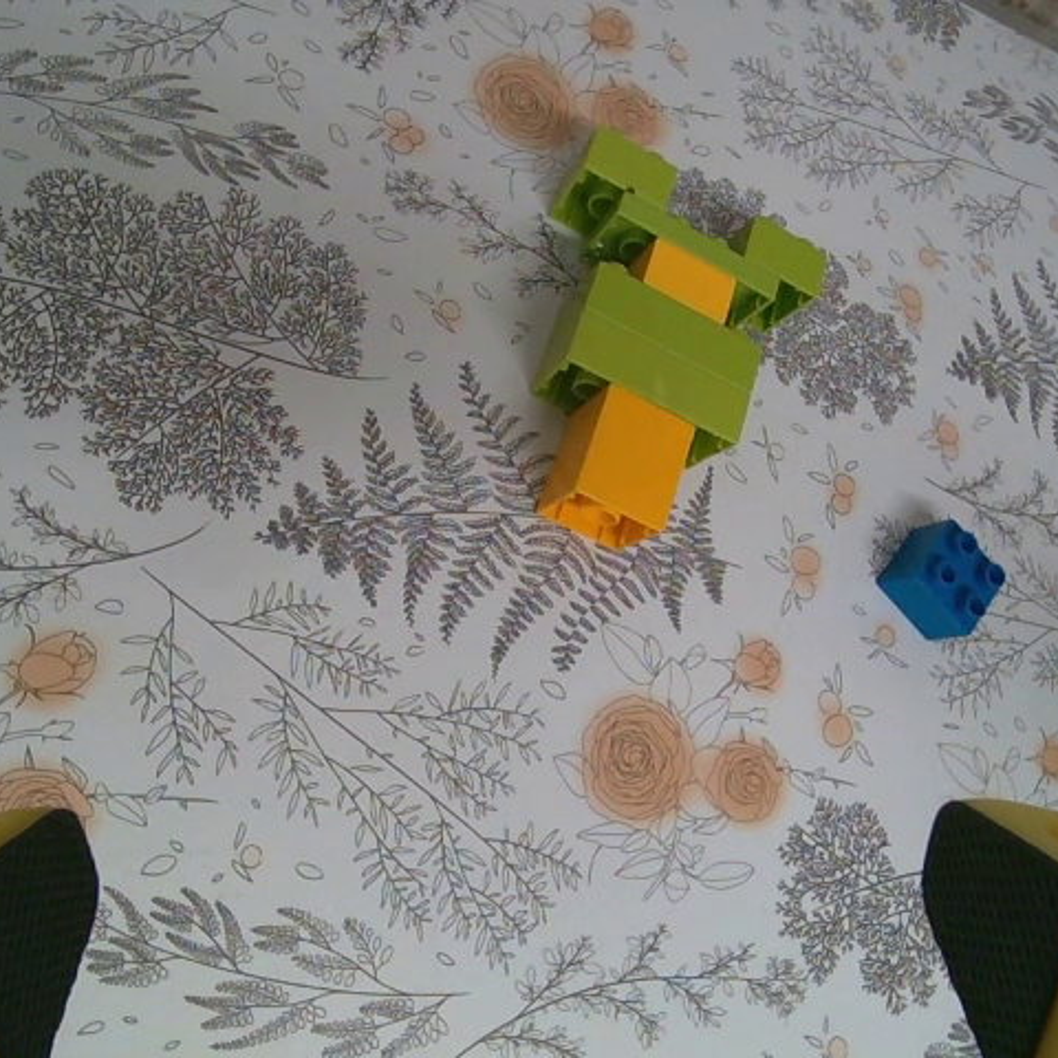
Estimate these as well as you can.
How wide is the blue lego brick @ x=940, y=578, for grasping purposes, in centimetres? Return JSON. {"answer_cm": 4}
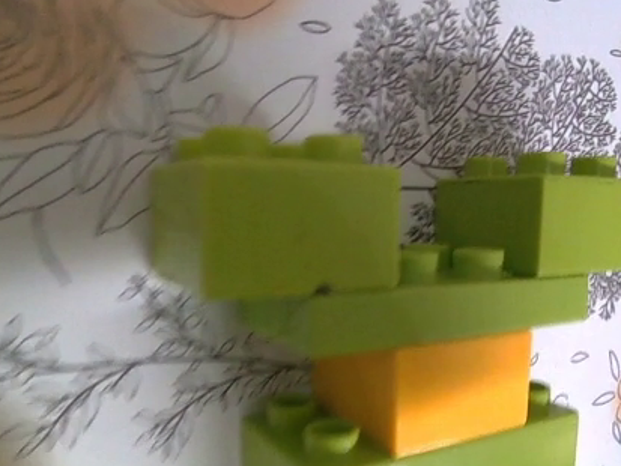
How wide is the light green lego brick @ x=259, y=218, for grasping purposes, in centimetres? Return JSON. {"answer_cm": 2}
